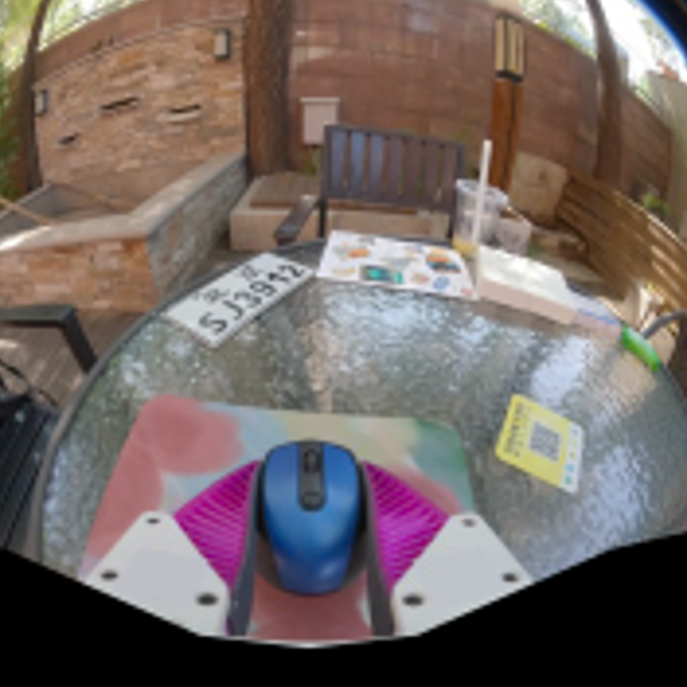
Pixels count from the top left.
[request] I want to know how far the spot at (177, 68) is from the camera.
A. 1.95 m
B. 1.12 m
C. 0.65 m
D. 0.37 m
[reply] A
[request] How far away from the viewer does the spot at (122, 169) sit?
A. 2.51 m
B. 1.71 m
[reply] A
[request] what is distance of the spot at (357, 212) to the camera
A. 0.56 m
B. 3.82 m
C. 1.06 m
D. 2.01 m
[reply] D
